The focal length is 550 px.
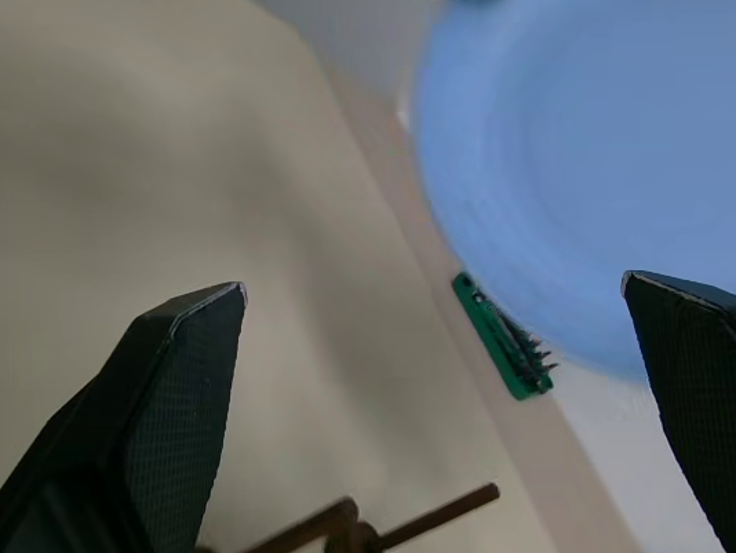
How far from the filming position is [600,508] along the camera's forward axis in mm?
555

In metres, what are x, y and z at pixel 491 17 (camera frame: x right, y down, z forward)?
(0.048, -0.100, 0.207)

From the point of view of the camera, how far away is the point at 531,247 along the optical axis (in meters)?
0.206

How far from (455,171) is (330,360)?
0.575ft

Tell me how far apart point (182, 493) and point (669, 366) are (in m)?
0.076

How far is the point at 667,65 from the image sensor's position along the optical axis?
191 millimetres

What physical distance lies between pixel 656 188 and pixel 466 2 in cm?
9.9

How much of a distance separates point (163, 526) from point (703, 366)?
0.076 meters

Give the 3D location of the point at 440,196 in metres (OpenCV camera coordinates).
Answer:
(0.029, -0.032, 0.215)

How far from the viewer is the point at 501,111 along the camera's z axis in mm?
212

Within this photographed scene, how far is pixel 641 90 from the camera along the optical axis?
0.194 m

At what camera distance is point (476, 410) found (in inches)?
18.56

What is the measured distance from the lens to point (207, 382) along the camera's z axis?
0.083 meters

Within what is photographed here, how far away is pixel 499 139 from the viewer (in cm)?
21.3

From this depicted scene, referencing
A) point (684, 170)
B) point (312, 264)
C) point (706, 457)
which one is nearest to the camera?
point (706, 457)

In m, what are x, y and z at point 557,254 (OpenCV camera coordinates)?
(0.071, -0.008, 0.203)

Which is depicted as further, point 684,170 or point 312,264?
point 312,264

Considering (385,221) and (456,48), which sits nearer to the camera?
(456,48)

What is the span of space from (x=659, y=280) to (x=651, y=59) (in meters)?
0.138

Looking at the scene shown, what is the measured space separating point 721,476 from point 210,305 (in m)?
0.077

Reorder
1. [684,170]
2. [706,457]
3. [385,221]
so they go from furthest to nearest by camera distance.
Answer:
[385,221], [684,170], [706,457]

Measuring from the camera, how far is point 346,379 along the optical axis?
0.352 metres

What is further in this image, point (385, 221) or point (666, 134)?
point (385, 221)
